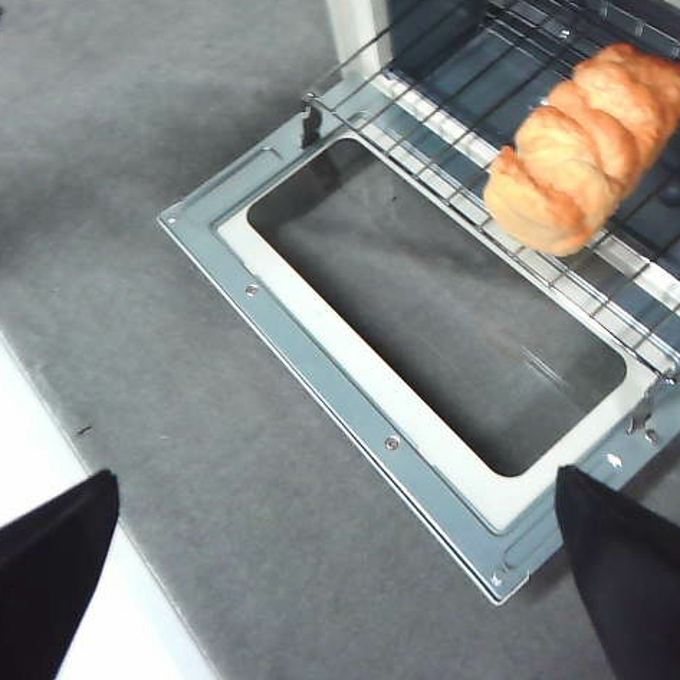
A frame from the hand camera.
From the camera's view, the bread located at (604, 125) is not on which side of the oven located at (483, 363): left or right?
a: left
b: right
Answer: a
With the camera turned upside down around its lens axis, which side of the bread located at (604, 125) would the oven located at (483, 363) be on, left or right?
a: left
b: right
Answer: b
